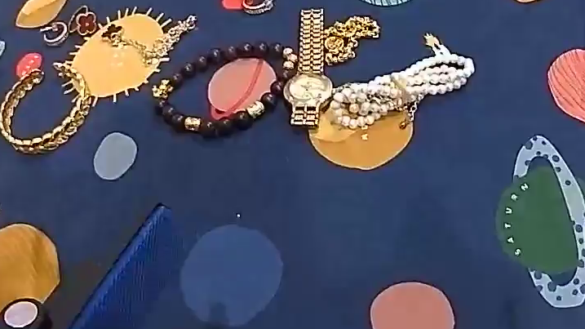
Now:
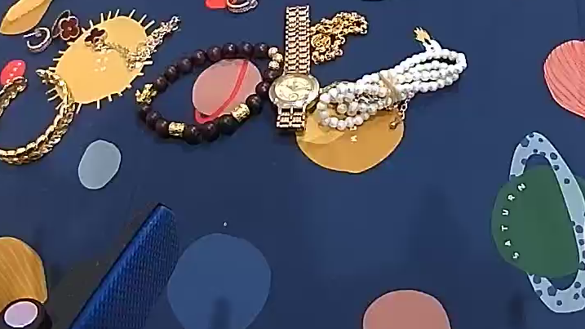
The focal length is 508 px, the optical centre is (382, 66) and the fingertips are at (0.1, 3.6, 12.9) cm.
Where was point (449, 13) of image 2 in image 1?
[458, 20]
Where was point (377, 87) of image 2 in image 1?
[388, 88]
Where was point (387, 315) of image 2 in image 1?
[394, 306]
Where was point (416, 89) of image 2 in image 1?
[425, 91]
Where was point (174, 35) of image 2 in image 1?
[190, 33]
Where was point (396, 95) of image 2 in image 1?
[406, 96]
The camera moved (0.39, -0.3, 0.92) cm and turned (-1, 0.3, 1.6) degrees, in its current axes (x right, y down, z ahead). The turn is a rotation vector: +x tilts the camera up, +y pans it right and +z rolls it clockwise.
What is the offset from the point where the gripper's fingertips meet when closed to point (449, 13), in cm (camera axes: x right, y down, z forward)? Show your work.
Match in image 1: (458, 20)
Lens distortion: small
Corrected for the turn = (458, 20) rotated by (1, -0.3, -1.6) degrees = (454, 9)
Disparity in x = 454 - 449 = 5 px, too small to triangulate
Estimated depth ≈ 25.7 cm
Right of the camera = (x - centre x) · depth / focal length = (449 - 382) · 25.7 / 508 = 3.4 cm
Down from the camera = (y - centre y) · depth / focal length = (13 - 66) · 25.7 / 508 = -2.7 cm
From the fingertips = (right, down, depth) - fingertips = (3.4, -2.7, 25.7) - (0.1, 3.6, 12.9) = (3.3, -6.3, 12.8) cm
Between the fingers? no
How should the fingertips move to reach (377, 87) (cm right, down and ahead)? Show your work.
Match in image 1: (388, 88)
Lens distortion: small
Corrected for the turn = (388, 88) rotated by (1, -0.3, -1.6) degrees = (386, 79)
Disparity in x = 386 - 377 = 9 px, too small to triangulate
Estimated depth ≈ 21.5 cm
Right of the camera = (x - centre x) · depth / focal length = (377 - 382) · 21.5 / 508 = -0.2 cm
Down from the camera = (y - centre y) · depth / focal length = (87 - 66) · 21.5 / 508 = 0.9 cm
From the fingertips = (right, down, depth) - fingertips = (-0.2, 0.9, 21.5) - (0.1, 3.6, 12.9) = (-0.3, -2.7, 8.6) cm
Between the fingers? no
